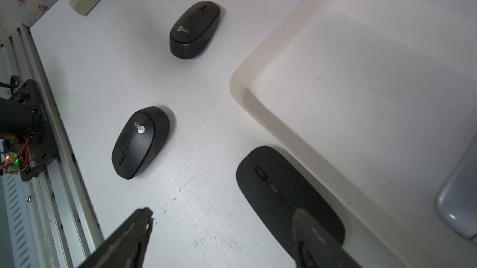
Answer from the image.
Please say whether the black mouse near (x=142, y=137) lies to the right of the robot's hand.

No.

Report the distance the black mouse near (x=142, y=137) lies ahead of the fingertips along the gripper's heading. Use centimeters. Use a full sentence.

Along the gripper's pointing direction, the black mouse near (x=142, y=137) lies ahead of the fingertips by 13.5 cm.

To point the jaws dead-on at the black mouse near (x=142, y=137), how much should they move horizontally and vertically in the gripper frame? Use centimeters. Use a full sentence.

In the gripper frame, pointing the fingers straight at the black mouse near (x=142, y=137) calls for a shift of 9.6 cm left and 4.2 cm down.

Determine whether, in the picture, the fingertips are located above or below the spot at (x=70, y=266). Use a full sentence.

In the picture, the fingertips are above the spot at (x=70, y=266).

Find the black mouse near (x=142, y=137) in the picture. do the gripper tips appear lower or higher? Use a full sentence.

In the picture, the gripper tips appear lower than the black mouse near (x=142, y=137).

